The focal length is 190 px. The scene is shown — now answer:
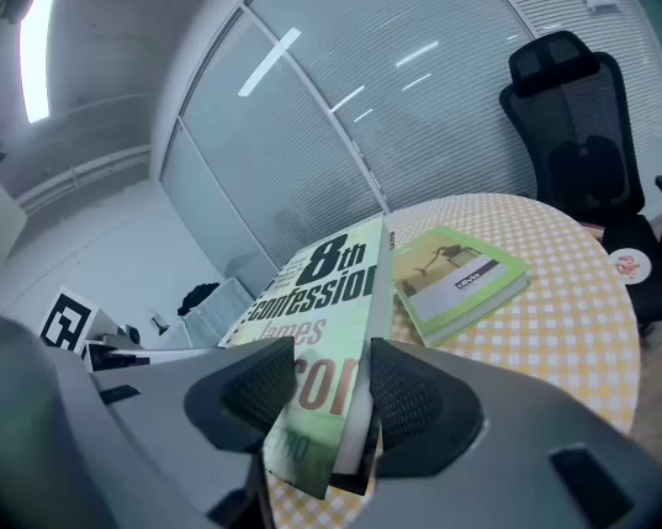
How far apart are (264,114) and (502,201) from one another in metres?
1.242

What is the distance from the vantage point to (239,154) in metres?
1.113

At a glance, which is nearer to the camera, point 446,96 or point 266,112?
point 446,96

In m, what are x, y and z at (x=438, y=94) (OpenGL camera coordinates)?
(0.469, 0.725, -0.550)

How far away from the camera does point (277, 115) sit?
86.8 centimetres

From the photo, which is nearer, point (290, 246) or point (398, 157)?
point (398, 157)

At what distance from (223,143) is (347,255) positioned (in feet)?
5.011

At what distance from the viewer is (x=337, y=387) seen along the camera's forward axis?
0.094 meters

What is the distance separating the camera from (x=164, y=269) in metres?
1.836

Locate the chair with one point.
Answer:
(582, 155)

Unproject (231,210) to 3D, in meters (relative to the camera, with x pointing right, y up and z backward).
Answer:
(-0.870, 0.460, -1.462)

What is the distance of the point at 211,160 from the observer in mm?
1238

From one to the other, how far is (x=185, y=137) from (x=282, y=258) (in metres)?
1.444

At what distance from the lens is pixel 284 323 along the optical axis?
143 millimetres

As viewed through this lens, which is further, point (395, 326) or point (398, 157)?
point (398, 157)

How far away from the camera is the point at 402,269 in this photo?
32.3cm

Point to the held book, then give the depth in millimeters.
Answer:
(459, 276), 225 millimeters

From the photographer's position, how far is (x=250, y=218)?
4.675 ft

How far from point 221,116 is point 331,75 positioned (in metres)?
0.862
